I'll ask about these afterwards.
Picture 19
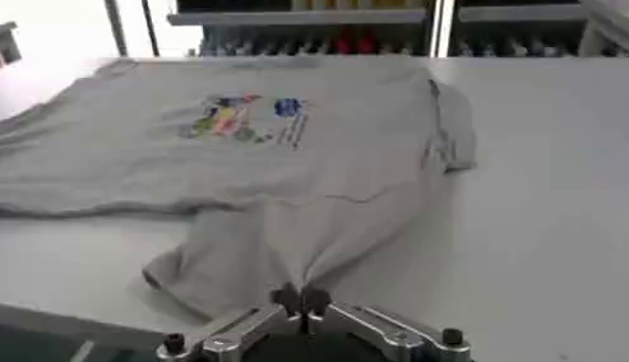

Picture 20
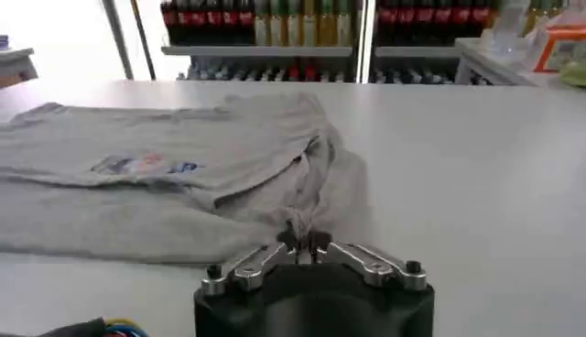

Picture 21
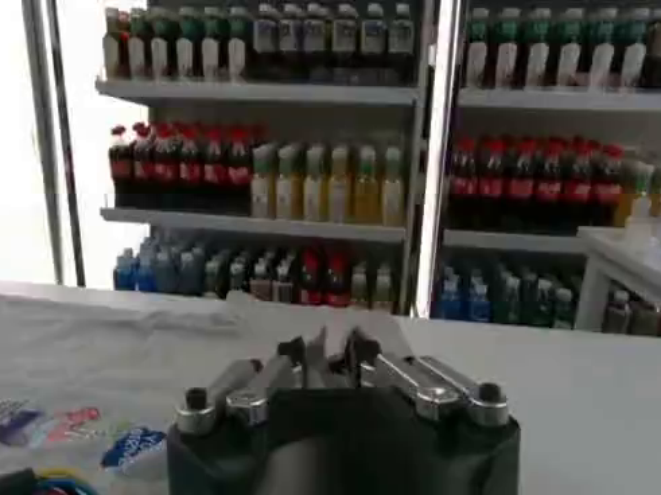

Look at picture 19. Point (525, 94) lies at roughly 0.563 m from the camera.
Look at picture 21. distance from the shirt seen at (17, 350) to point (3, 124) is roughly 2.124 m
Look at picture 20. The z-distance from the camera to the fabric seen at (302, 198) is 0.313 m.
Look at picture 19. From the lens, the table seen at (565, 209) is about 0.353 m away.
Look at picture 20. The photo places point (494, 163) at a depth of 0.384 m.
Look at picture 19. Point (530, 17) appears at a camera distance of 1.312 m.
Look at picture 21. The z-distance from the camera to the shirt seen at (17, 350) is 0.379 m.
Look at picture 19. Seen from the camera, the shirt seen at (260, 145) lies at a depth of 0.458 m.
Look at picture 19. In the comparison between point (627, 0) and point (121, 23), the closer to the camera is point (627, 0).
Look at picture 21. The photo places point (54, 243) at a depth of 2.021 m.
